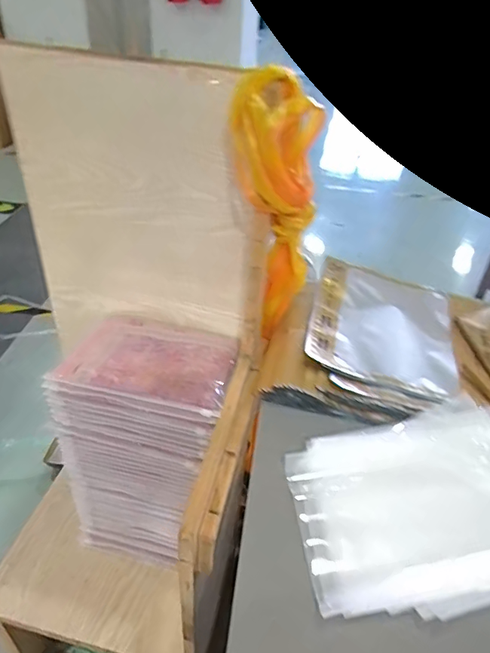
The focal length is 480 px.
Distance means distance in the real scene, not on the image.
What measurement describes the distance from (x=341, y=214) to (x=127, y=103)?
8.050 ft

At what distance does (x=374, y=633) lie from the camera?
0.406 meters

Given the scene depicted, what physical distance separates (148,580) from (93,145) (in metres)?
0.670

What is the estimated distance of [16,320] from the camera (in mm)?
1813

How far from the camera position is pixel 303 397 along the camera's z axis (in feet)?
1.930

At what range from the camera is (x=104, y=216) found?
630mm

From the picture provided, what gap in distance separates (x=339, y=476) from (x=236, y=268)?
28.9 centimetres

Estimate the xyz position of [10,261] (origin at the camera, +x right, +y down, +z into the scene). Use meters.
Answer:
(-1.031, -0.287, 2.113)

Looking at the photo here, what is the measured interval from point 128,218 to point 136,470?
35.4 centimetres

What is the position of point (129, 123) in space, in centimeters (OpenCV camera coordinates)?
(-13.2, -23.2, 54.7)

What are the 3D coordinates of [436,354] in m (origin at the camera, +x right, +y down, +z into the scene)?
(0.265, 0.039, 0.666)

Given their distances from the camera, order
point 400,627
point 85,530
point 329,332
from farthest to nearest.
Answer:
1. point 85,530
2. point 329,332
3. point 400,627

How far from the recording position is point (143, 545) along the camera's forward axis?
82.0 centimetres

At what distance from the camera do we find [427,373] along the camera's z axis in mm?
637

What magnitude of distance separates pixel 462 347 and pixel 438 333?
0.039 metres

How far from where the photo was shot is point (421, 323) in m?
0.711

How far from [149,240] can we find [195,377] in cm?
19.2

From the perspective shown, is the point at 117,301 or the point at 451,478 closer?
the point at 451,478

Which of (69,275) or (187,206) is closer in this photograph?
(187,206)

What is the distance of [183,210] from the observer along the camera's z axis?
0.600 m

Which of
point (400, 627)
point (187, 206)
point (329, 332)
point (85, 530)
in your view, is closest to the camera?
point (400, 627)

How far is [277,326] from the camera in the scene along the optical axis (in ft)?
2.269

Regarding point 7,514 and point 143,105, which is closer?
point 143,105
